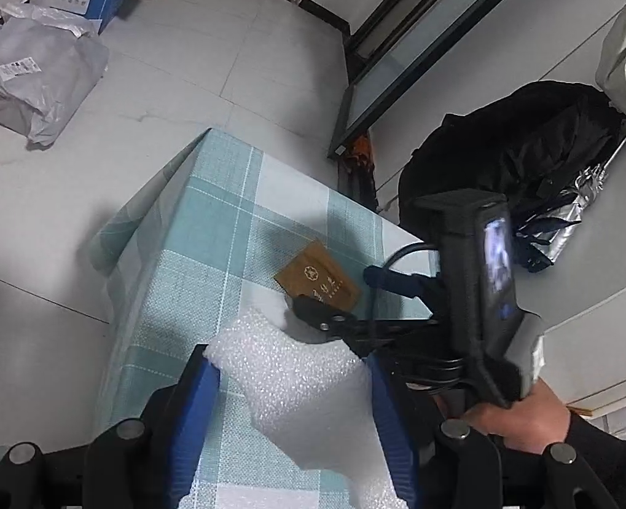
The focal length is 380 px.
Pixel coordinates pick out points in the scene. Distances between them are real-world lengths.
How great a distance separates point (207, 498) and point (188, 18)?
157.6 centimetres

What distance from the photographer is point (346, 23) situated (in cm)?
213.9

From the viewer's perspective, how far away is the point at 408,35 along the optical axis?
4.272ft

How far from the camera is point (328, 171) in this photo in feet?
3.93

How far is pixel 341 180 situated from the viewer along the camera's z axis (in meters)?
1.20

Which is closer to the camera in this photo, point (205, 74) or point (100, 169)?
point (100, 169)

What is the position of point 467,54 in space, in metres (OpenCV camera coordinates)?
(0.473, -0.603, 0.962)

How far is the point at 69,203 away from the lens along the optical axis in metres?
0.64

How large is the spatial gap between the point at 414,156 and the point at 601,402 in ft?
4.46

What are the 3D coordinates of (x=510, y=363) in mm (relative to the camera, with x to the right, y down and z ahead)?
(112, 60, 186)

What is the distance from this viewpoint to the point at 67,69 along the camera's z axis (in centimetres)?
62.2

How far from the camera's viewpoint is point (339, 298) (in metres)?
0.32

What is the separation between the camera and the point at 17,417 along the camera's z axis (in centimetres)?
41.0

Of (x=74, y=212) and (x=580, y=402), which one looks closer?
(x=74, y=212)

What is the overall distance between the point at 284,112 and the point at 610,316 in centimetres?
112.8

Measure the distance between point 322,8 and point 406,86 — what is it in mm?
1582

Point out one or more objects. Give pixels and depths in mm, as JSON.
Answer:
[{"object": "sachet", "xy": [319, 279], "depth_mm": 312}]

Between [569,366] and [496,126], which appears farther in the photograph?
[569,366]
